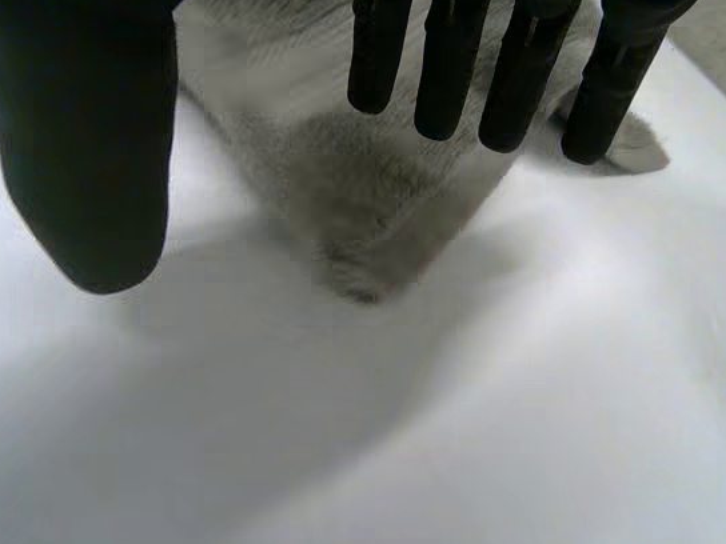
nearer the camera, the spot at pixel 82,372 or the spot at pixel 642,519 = spot at pixel 82,372
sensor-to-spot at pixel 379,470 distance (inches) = 6.3
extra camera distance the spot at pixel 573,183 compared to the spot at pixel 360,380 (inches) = 3.3
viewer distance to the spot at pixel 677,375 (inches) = 8.7
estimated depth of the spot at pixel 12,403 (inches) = 5.4
